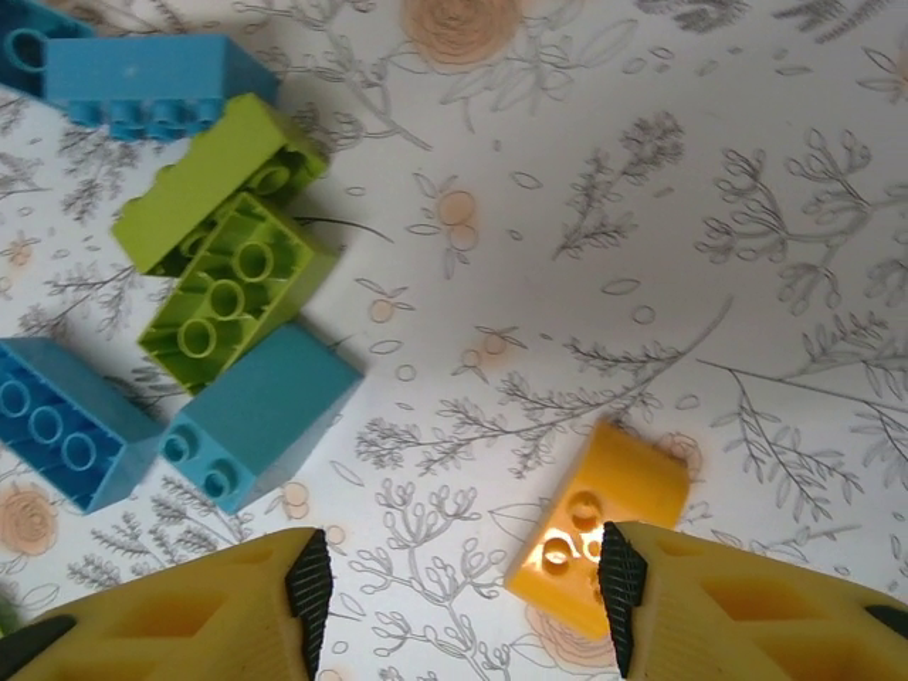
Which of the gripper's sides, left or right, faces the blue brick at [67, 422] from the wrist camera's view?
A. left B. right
A
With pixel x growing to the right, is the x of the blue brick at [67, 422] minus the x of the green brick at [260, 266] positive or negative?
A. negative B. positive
A
